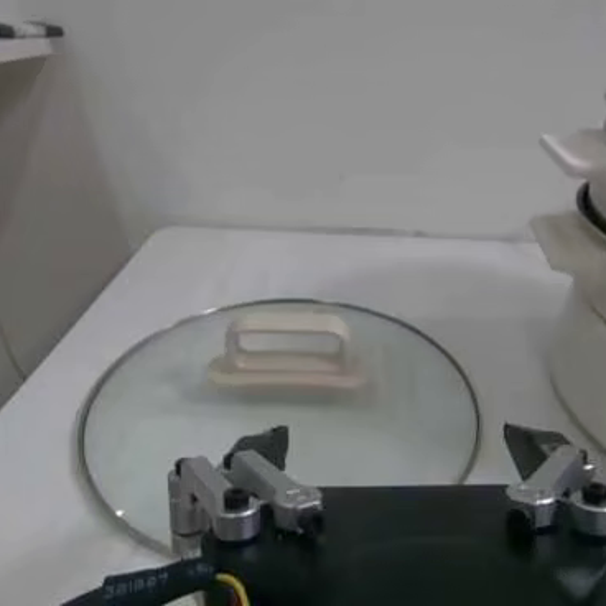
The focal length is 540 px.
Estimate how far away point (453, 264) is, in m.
0.63
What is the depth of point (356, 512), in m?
0.16
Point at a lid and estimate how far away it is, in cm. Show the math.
Position in the image: (323, 369)
Opposite edges: (79, 457), (459, 367)
Size in the image = √((459 - 79)² + (457 - 367)²) = 391 px
Actual size ≈ 28.2 cm
Depth = focal length · actual size / size in the image = 540 · 28.2 / 391 = 38.9 cm
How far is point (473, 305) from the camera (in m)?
0.55
